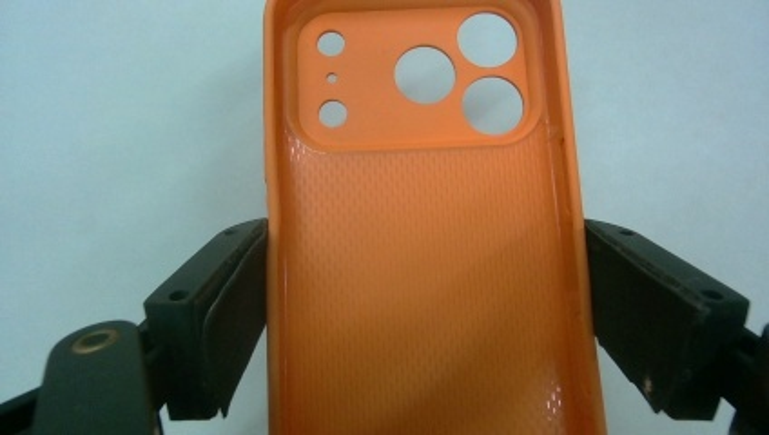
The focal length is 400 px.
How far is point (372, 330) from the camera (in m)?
0.09
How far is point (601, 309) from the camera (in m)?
0.08
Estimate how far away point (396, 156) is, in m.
0.09
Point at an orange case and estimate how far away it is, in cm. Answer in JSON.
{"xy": [430, 330], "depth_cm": 8.9}
